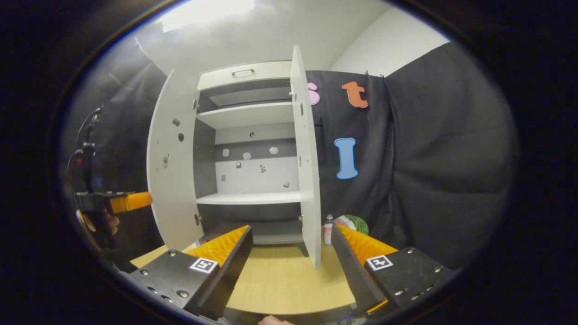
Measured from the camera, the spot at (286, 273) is 17.8in away.
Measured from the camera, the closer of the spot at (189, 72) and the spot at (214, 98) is the spot at (189, 72).
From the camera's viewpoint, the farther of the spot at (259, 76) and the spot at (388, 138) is the spot at (388, 138).
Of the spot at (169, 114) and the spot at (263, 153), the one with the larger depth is the spot at (263, 153).
